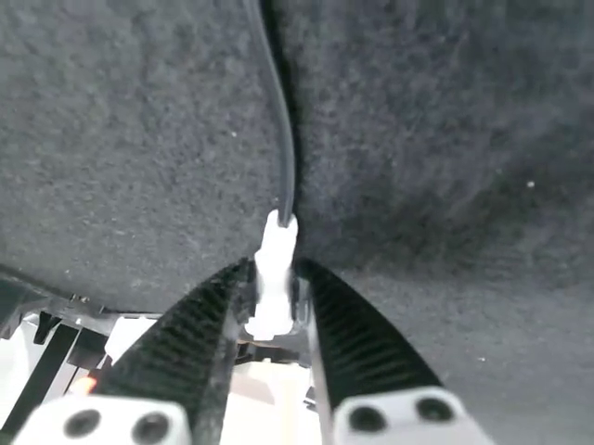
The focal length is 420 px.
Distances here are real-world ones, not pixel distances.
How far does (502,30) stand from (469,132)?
20 millimetres

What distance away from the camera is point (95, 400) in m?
0.077

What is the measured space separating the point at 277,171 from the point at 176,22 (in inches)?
1.52

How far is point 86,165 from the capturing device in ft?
0.369

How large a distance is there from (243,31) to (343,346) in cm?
6.7

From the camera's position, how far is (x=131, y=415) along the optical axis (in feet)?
0.243

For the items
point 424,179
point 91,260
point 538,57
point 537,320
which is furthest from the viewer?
point 91,260

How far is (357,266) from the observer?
0.411 feet

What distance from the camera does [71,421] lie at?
0.242 ft

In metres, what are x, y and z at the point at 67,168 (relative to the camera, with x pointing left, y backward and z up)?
(0.061, -0.116, 0.013)

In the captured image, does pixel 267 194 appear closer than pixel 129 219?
Yes

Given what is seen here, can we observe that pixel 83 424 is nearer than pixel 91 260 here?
Yes

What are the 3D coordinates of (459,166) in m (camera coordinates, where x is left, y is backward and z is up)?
(-0.034, -0.086, 0.010)

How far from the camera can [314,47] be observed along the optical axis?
0.071 m

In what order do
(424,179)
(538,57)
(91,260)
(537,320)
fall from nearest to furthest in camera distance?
(538,57) < (424,179) < (537,320) < (91,260)

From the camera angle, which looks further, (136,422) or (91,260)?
(91,260)

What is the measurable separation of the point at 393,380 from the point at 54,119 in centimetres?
9.7

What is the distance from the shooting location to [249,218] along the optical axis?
0.117 m

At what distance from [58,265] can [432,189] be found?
0.498 feet

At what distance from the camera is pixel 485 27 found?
63mm

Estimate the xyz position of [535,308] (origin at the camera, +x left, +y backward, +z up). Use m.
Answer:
(-0.071, -0.123, -0.027)

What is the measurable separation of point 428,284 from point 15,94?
11.8 cm

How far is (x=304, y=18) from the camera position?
0.220 feet
